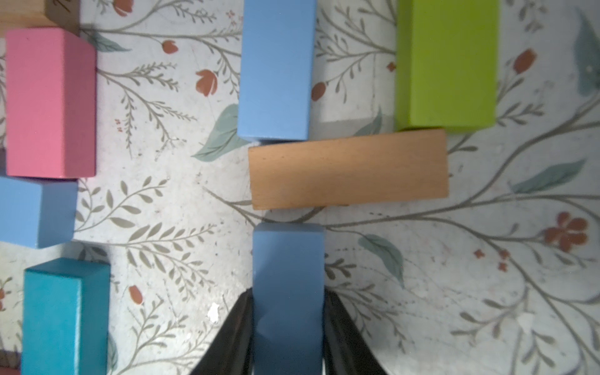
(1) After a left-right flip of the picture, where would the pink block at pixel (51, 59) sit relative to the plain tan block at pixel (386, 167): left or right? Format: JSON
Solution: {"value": "right"}
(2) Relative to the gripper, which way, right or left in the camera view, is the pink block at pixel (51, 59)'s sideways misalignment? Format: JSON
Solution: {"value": "left"}
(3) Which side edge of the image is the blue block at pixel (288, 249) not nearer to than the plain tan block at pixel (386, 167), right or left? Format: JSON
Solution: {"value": "right"}
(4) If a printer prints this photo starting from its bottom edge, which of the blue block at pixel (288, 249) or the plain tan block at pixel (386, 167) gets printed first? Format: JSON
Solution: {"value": "the blue block"}
